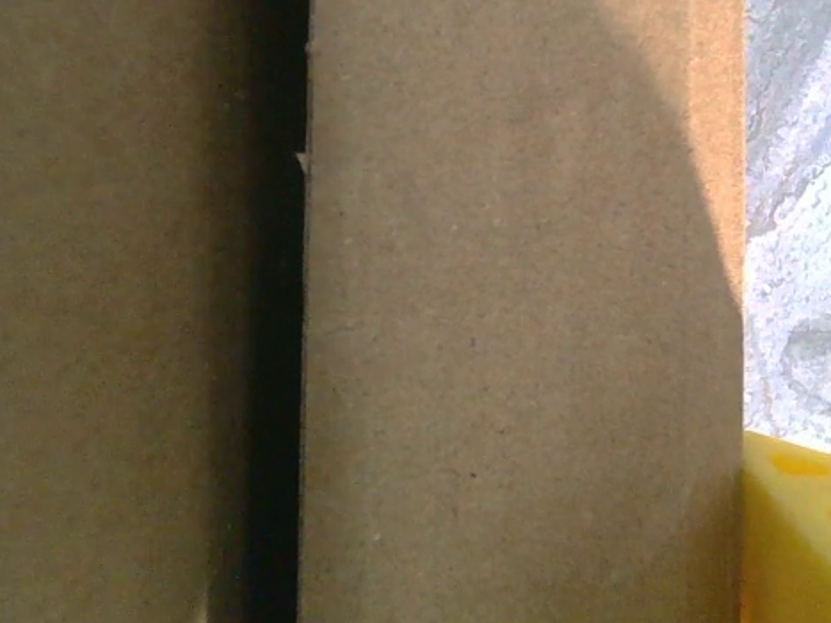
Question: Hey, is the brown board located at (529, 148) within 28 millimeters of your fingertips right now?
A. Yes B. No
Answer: B. No

